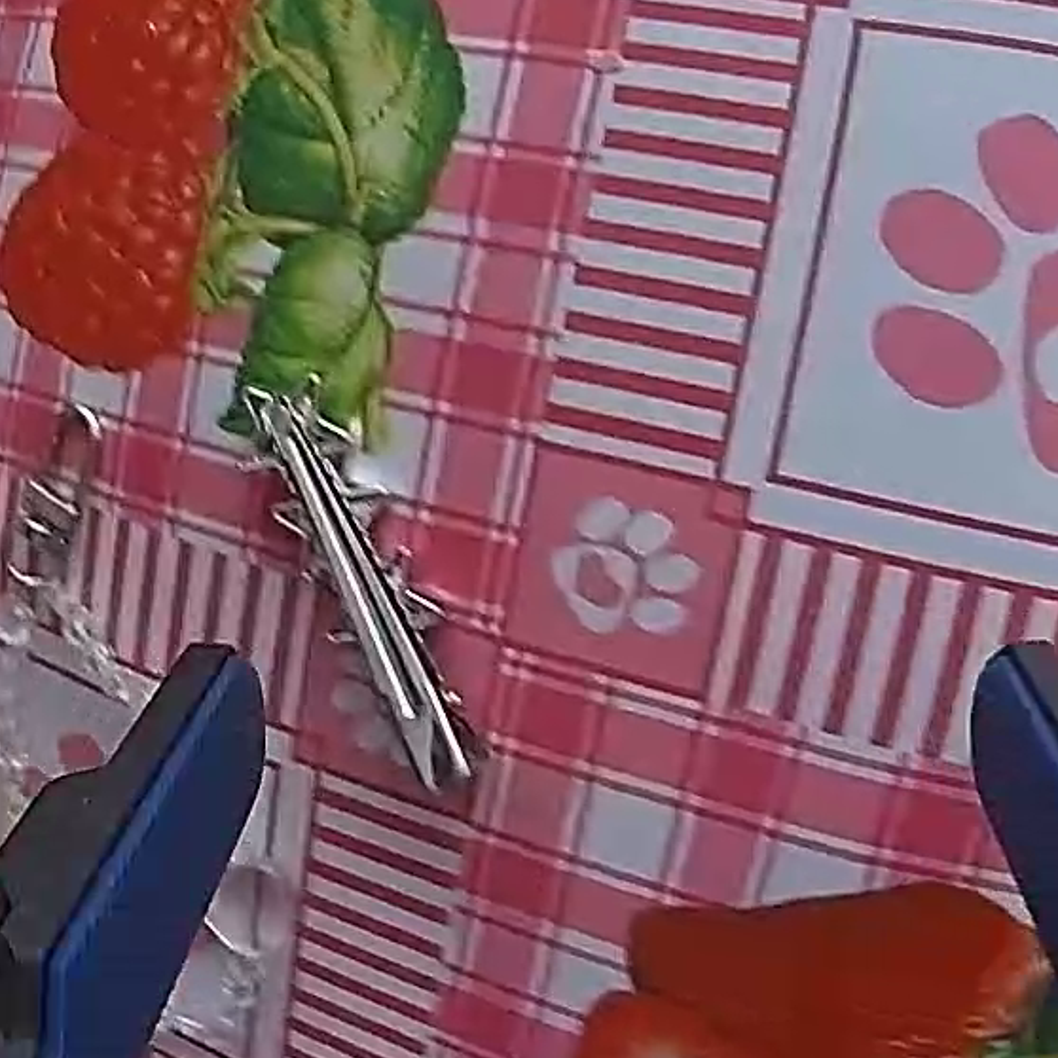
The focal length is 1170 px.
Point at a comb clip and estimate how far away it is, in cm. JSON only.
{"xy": [363, 586], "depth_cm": 15.7}
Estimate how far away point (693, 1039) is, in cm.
14.8
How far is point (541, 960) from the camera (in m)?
0.155
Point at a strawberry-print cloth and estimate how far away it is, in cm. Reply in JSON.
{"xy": [1026, 207], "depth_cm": 14.2}
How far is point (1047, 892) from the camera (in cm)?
9.1
